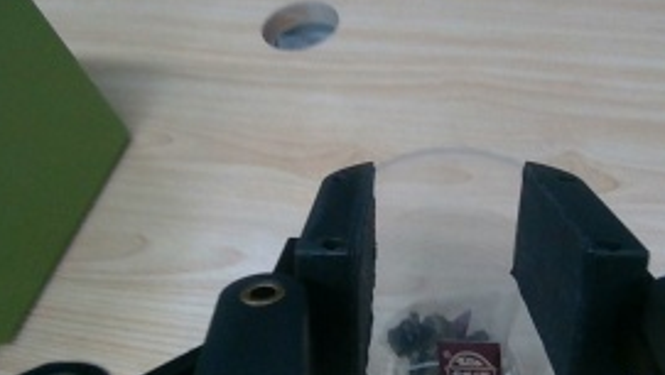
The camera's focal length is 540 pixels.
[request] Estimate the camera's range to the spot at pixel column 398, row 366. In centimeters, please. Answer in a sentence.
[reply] It's roughly 17.2 centimeters from the lens.
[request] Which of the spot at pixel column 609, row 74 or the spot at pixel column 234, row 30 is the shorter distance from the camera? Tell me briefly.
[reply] The spot at pixel column 609, row 74.
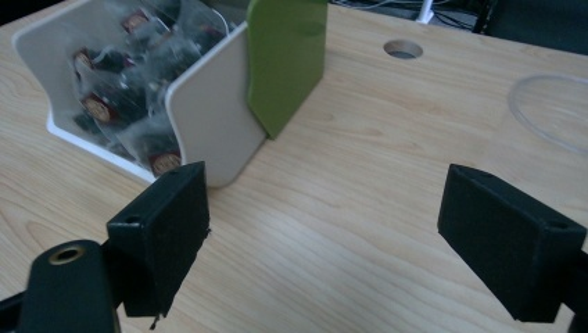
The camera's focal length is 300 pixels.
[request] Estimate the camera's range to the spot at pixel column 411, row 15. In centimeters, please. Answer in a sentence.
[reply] It's roughly 172.9 centimeters from the lens.
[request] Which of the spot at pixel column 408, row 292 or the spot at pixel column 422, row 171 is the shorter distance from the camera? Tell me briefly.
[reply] The spot at pixel column 408, row 292.
